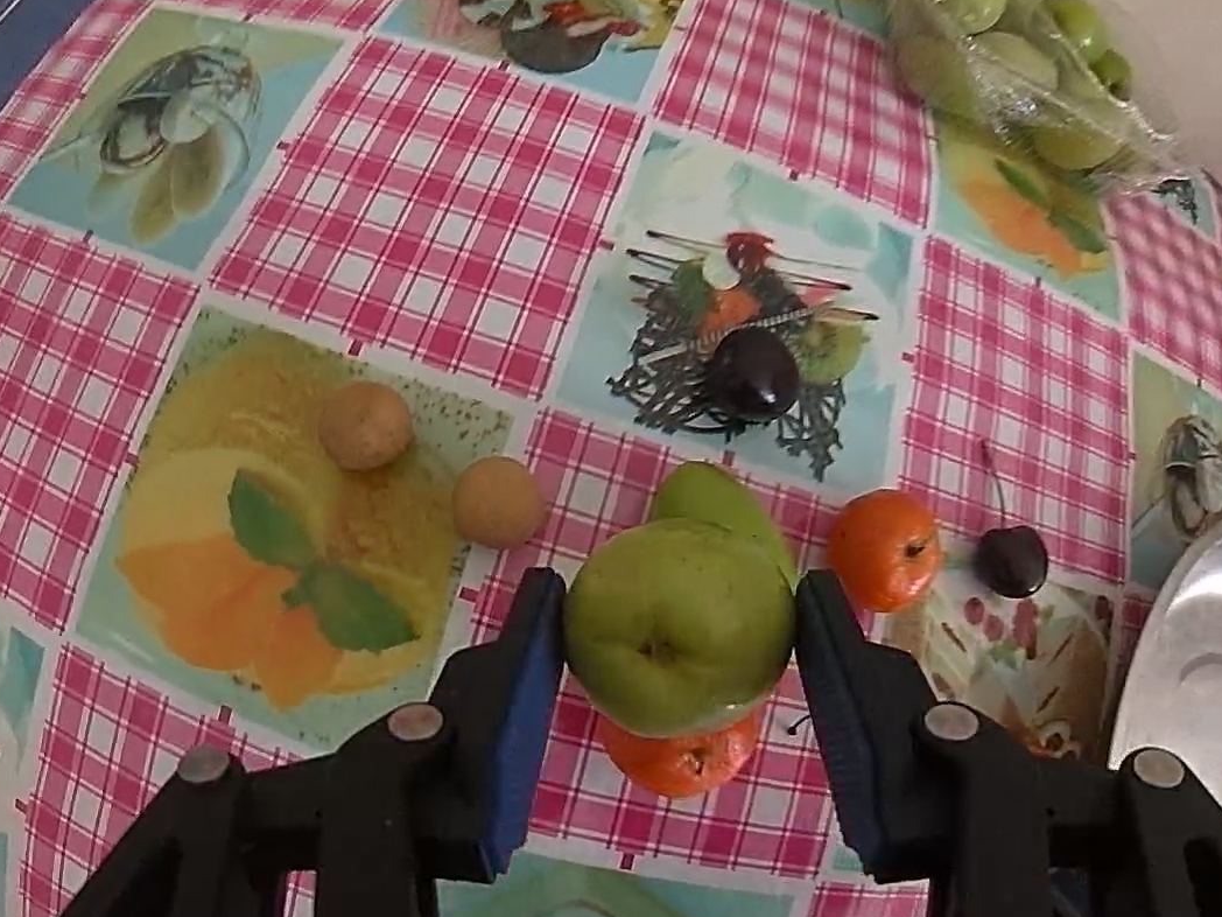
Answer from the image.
Considering only the green fruit at 693,491 and the green apple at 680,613, is the green fruit at 693,491 in the foreground or the background?
The background.
Suppose a lens blur is added that grows stronger with distance from the camera. Which of the green apple or the orange at 882,550 would be more blurred?
The orange.
To touch the green apple and then the orange at 882,550, should the gripper travel to the left or right?
Right.
Looking at this photo, which side of the orange at 882,550 holds the green apple, right or left?
Left.
